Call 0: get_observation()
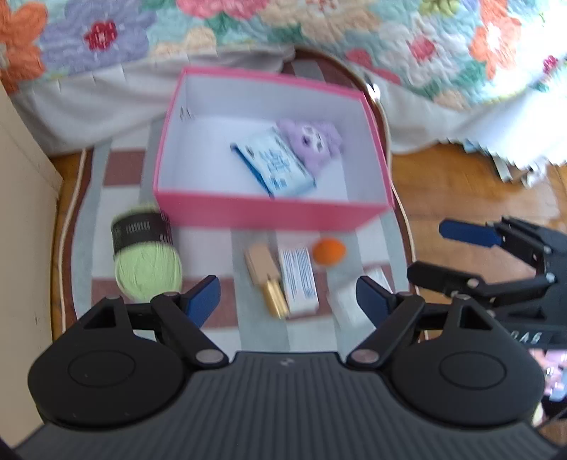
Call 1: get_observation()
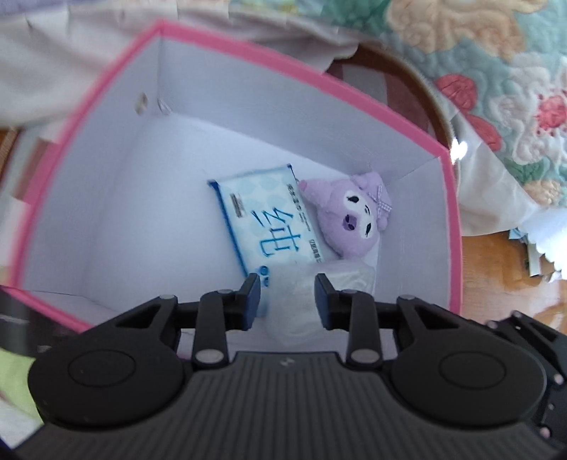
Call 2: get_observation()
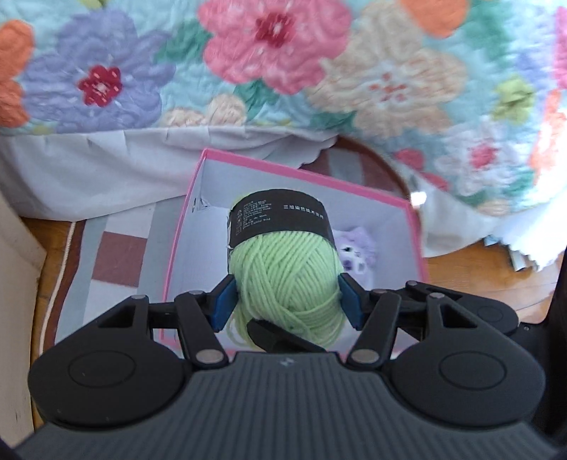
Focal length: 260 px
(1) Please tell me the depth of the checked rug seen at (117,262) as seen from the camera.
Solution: About 27.9 centimetres.
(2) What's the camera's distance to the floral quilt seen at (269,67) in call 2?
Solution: Maybe 25.7 centimetres.
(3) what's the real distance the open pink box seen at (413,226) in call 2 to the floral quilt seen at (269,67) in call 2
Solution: Close to 26.9 centimetres.
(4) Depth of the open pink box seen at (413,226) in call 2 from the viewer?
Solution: 32.9 centimetres from the camera.
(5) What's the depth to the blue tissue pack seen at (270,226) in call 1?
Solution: The blue tissue pack seen at (270,226) in call 1 sits about 22.1 centimetres away.
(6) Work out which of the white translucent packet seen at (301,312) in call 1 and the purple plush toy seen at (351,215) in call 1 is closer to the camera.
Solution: Closer: the white translucent packet
